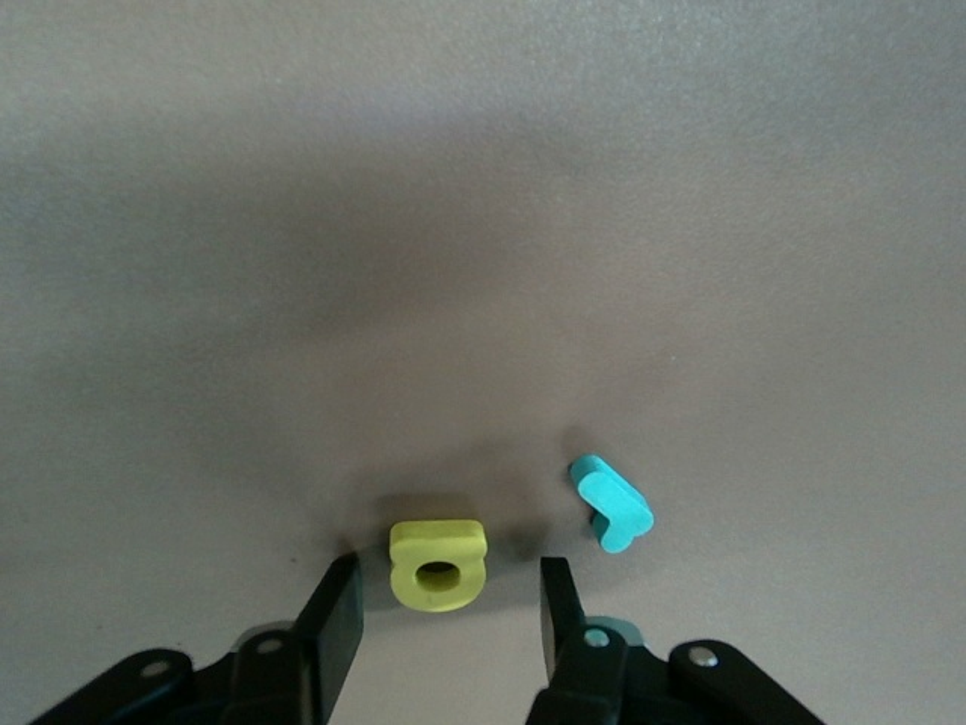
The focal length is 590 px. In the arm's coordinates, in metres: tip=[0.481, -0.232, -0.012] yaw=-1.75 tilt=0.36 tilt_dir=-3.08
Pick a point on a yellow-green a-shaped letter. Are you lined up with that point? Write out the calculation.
Yellow-green a-shaped letter: pixel (438, 565)
Spot straight below the gripper: (451, 590)
Error right in the image: about -0.003 m
Error up in the image: about 0.014 m
Image right, in the arm's axes = (cos(yaw), sin(yaw)) = (cos(-1.75), sin(-1.75)) = (-0.178, -0.984)
Image up, in the arm's axes = (-sin(yaw), cos(yaw)) = (0.984, -0.178)
Move = error right * image right + error up * image up = -0.003 * (-0.178, -0.984) + 0.014 * (0.984, -0.178) = (0.014, 0.000) m
Target = tip + move = (0.481, -0.232) + (0.014, 0.000) = (0.495, -0.232) m
Length of the move = sqrt(0.014^2 + 0.000^2) = 0.014 m
Lined up (within 0.02 m)? 0.014 < 0.02, so yes
